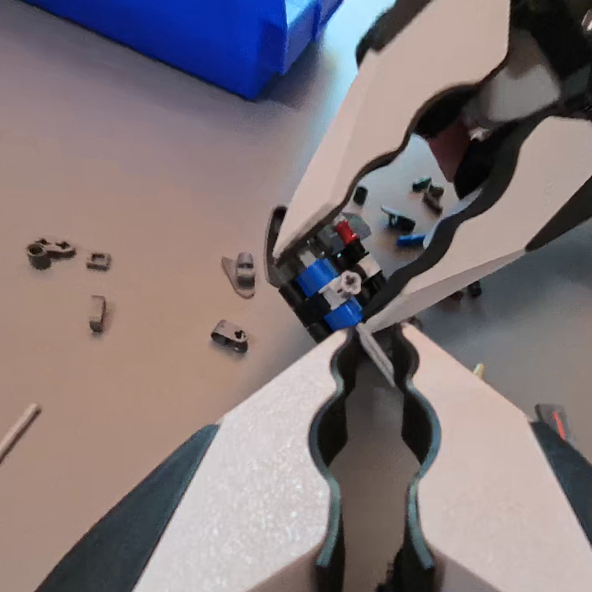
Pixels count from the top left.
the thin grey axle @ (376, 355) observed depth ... 16.1 centimeters
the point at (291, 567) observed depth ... 6.3 centimeters
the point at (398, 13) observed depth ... 14.6 centimeters
